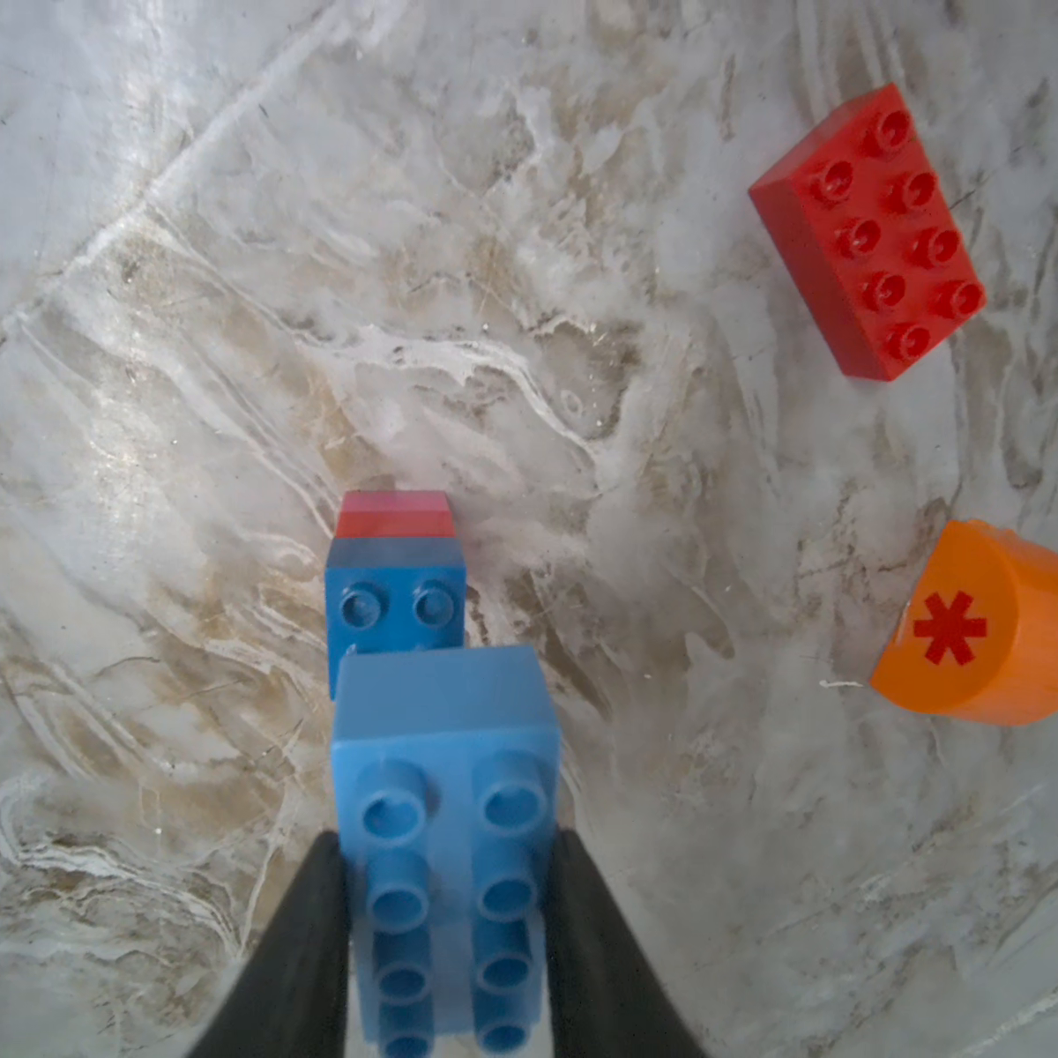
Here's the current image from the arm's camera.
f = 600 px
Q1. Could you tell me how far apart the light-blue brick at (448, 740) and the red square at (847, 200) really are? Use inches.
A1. about 6.5 inches

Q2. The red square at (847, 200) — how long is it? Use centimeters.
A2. about 6.5 centimeters

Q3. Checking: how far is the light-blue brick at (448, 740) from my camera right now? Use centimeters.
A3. about 8.2 centimeters

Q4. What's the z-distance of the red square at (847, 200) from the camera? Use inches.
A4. about 6.1 inches

